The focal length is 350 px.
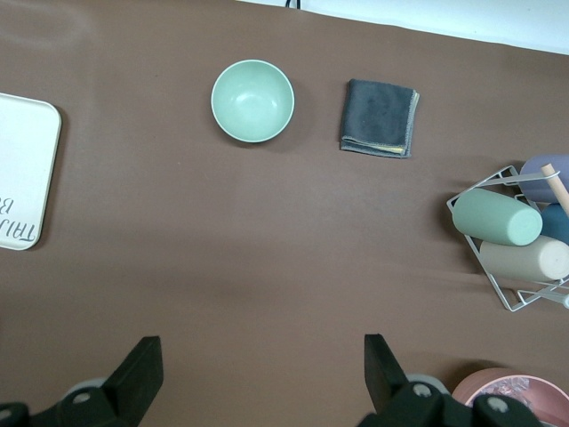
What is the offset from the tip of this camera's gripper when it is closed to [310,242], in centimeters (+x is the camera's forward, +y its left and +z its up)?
(44.7, -5.3, 1.1)

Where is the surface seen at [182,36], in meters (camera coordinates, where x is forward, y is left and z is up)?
(0.609, 0.185, 0.319)

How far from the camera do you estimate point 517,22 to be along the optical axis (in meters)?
0.607

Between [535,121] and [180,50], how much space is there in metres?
0.647

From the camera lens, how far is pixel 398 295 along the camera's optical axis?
2.008ft

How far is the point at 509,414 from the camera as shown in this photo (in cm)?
9.1

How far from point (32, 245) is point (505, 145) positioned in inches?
33.91

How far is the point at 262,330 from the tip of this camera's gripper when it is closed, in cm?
47.2

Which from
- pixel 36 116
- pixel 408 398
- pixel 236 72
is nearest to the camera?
pixel 408 398

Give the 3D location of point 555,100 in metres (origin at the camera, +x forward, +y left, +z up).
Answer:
(0.611, -0.481, 0.206)

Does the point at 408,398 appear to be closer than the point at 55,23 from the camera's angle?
Yes

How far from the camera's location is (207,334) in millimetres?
611

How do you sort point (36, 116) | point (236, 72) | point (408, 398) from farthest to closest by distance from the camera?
1. point (36, 116)
2. point (236, 72)
3. point (408, 398)

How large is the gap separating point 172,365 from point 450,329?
50.0 centimetres

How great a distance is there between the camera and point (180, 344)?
0.611 meters

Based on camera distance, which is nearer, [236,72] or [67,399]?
[67,399]

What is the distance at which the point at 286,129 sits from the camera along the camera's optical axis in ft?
2.002

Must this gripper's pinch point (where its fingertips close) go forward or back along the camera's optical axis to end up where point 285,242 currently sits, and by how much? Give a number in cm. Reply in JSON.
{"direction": "forward", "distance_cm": 44.7}

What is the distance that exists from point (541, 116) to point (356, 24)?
1.215ft

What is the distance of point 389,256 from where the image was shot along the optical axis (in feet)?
2.007

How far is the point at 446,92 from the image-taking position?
24.04 inches

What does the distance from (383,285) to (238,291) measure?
25.8cm

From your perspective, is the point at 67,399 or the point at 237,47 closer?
the point at 67,399

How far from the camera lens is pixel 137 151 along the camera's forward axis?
610mm

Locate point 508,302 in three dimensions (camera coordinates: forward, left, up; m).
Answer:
(0.609, -0.397, -0.157)

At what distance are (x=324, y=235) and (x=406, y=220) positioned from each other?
0.148 m

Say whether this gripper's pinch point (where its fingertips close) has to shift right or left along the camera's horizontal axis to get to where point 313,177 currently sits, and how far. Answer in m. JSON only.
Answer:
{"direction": "right", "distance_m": 0.058}
